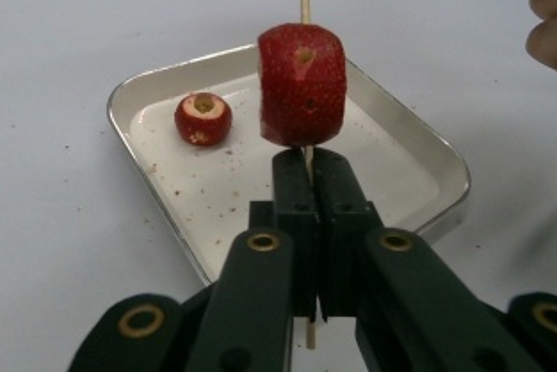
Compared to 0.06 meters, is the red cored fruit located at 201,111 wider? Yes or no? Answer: No
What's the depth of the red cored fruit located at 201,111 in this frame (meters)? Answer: Roughly 0.200 meters
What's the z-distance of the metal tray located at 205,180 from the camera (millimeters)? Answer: Roughly 189 millimeters
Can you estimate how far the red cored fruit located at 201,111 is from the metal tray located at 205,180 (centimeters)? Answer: Roughly 3.7 centimeters
